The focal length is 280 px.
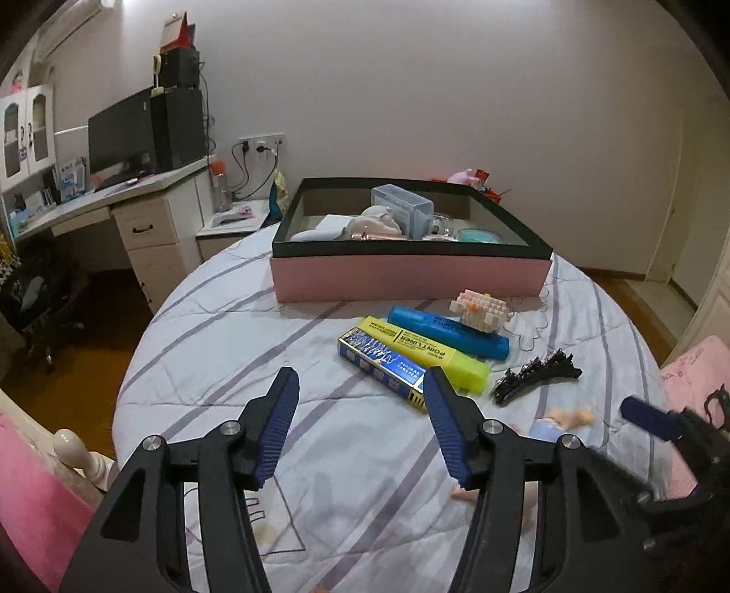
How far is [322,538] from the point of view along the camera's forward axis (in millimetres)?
99

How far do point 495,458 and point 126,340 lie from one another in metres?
1.621

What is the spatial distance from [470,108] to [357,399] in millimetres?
1510

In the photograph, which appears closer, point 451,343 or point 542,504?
point 542,504

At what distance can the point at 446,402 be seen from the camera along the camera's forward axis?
0.089m

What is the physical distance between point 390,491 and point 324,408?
2.58 inches

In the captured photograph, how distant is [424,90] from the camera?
3.449 ft

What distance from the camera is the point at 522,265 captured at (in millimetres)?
246

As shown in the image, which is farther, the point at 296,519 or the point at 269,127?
the point at 269,127

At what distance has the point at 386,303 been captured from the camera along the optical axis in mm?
254

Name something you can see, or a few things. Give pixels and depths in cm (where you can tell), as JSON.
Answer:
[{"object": "black hair clip", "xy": [534, 377], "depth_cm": 17.4}, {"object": "clear plastic container", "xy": [402, 208]}, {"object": "blue marker", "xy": [450, 331], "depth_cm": 20.8}, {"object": "bed", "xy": [228, 329], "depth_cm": 21.6}, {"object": "dark blue flat packet", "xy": [383, 365], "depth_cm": 17.9}, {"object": "yellow highlighter", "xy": [424, 354], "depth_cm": 18.8}]

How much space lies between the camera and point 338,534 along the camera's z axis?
0.332 feet

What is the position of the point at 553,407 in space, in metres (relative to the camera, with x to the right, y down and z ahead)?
(0.142, 0.078, 0.157)

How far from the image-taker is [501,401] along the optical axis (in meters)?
0.167

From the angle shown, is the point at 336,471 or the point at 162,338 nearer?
the point at 336,471

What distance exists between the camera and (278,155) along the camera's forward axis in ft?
4.007

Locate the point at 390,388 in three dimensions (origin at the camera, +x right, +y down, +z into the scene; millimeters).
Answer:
(22, 58, 178)

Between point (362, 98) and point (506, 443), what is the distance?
1416mm
